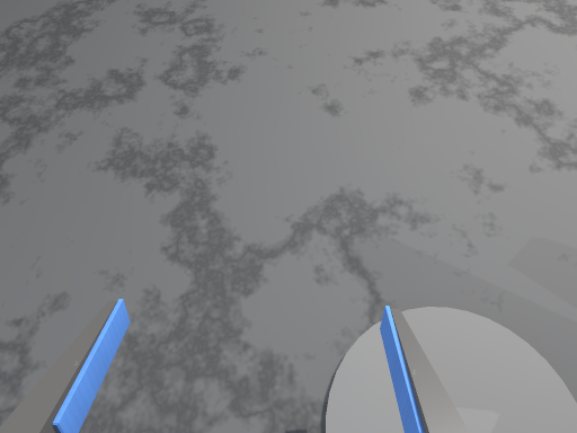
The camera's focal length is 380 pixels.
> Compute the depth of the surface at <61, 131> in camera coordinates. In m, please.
0.247 m
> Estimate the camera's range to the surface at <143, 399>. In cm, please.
16.6 cm
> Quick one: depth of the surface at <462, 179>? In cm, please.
20.5 cm
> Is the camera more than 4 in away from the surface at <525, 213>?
yep
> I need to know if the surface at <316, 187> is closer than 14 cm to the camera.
nope
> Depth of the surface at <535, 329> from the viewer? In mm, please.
166 mm
